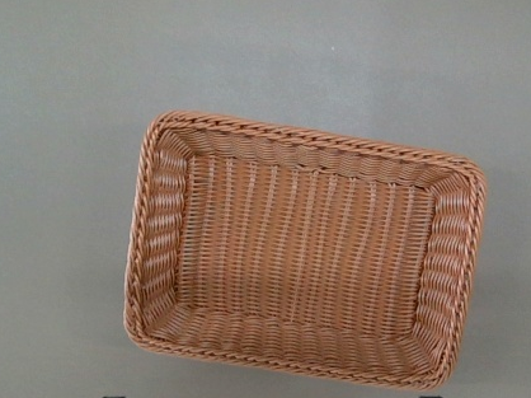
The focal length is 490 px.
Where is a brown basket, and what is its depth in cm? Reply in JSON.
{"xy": [296, 251], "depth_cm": 56.1}
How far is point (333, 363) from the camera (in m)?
0.53
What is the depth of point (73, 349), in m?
0.57
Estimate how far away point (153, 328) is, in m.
0.54
